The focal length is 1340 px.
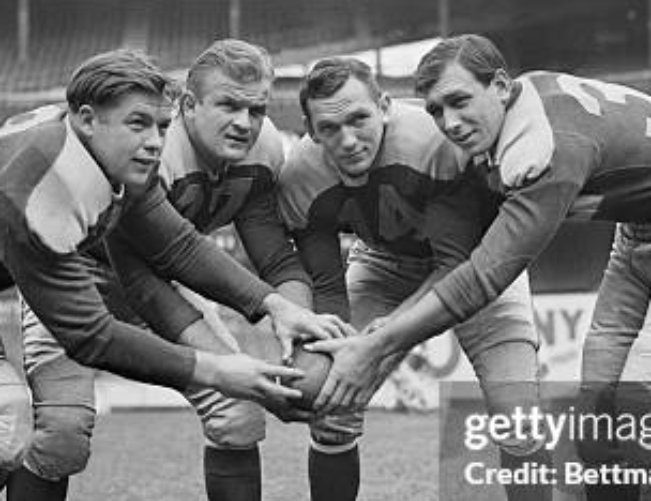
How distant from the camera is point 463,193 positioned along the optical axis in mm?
4866

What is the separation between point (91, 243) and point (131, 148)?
1.19 ft

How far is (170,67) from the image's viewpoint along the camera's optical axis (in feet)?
118

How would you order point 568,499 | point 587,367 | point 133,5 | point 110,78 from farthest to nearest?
point 133,5 > point 568,499 > point 587,367 > point 110,78

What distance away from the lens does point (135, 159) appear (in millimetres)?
4059

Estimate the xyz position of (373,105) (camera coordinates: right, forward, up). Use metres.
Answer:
(0.17, 4.65, 0.50)

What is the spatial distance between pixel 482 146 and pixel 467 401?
51.9 ft

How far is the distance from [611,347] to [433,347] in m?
17.2

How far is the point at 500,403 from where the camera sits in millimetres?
4836

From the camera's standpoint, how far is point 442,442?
47.5 ft

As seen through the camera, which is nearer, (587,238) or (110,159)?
(110,159)

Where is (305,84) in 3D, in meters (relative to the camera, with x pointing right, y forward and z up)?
(-0.07, 4.70, 0.58)

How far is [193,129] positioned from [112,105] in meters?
0.77

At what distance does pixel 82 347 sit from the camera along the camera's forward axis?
4.10 meters

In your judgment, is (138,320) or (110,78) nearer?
(110,78)

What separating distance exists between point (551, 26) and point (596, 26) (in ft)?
3.84

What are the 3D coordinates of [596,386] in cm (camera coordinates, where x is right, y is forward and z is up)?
(95, 467, -47)

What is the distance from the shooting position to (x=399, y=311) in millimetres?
4662

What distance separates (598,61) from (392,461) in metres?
23.5

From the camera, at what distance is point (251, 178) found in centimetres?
492

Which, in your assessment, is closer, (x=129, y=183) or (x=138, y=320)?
(x=129, y=183)

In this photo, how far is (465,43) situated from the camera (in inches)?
176

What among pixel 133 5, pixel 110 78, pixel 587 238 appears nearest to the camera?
pixel 110 78
